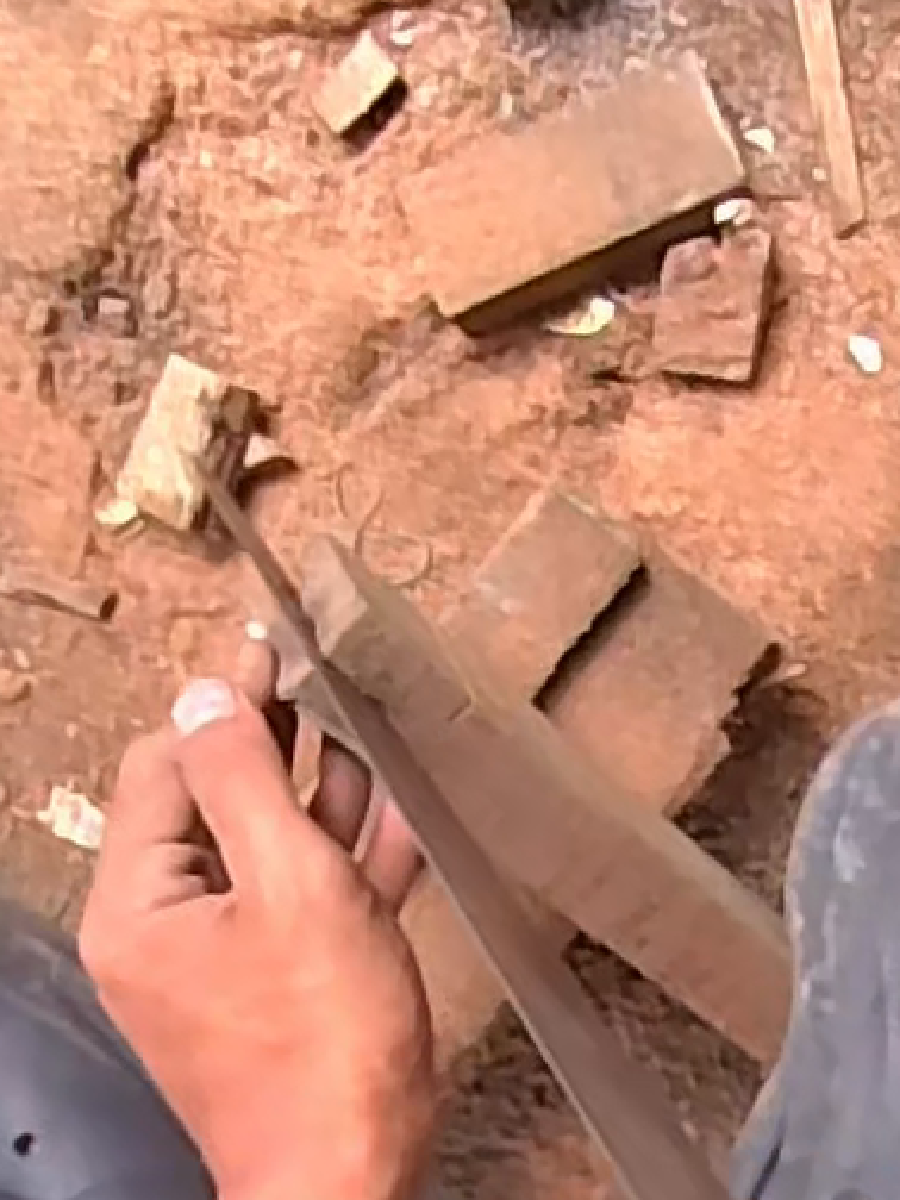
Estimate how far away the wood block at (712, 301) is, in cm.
59.5
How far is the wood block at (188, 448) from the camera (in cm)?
61.0
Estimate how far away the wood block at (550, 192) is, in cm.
59.3
